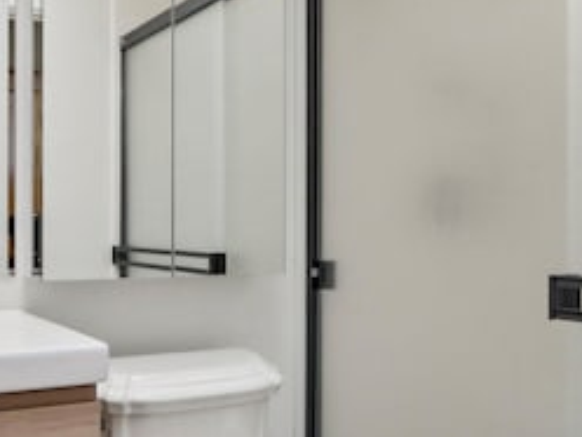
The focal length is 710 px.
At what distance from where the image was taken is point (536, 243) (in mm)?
1392

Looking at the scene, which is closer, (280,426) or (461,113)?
(461,113)

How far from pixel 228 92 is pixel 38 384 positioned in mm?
975

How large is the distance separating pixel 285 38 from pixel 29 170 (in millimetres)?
724

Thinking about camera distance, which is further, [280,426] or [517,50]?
[280,426]

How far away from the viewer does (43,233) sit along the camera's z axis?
145 centimetres

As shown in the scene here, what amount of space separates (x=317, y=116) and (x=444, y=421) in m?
0.77

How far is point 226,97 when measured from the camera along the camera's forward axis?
173 centimetres

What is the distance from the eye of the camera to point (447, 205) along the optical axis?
155cm

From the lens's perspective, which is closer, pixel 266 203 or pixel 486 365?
pixel 486 365

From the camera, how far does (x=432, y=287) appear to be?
1576 millimetres

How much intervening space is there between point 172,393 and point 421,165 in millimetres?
711

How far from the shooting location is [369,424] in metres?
1.71

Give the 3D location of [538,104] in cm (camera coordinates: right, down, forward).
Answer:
(42, -20, 138)

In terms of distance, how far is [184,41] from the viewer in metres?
1.65

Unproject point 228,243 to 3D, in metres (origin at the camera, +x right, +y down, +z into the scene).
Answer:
(-0.16, 0.06, 1.73)

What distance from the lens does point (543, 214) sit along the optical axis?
4.53 ft

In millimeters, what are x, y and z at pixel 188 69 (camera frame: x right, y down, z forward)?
(-244, -351, 1662)

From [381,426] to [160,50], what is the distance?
3.23 feet

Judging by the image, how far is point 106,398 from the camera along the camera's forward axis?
128 cm

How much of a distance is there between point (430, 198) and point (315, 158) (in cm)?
37
